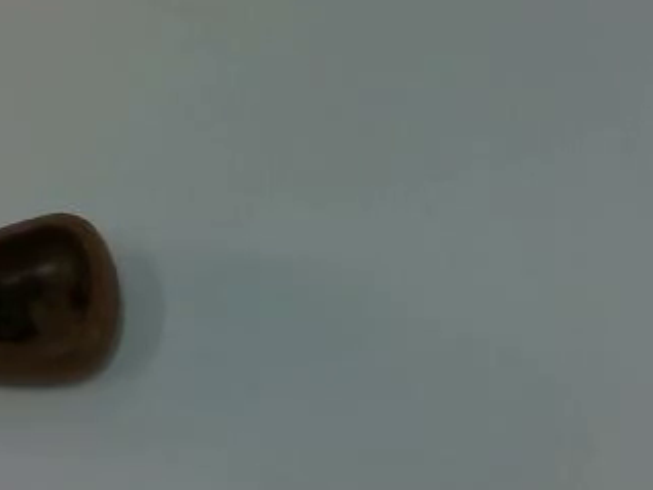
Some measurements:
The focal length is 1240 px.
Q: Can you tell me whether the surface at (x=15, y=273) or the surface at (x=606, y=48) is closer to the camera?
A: surface at (x=15, y=273)
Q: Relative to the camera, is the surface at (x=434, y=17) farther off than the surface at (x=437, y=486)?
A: Yes.
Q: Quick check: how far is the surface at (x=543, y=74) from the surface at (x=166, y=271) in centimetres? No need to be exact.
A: 20
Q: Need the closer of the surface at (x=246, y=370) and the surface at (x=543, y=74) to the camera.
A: surface at (x=246, y=370)
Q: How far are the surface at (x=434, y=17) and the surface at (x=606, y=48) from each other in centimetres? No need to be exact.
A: 8
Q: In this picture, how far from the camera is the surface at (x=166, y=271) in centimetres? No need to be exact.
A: 51
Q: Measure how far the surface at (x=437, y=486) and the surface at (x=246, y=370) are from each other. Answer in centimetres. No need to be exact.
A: 9
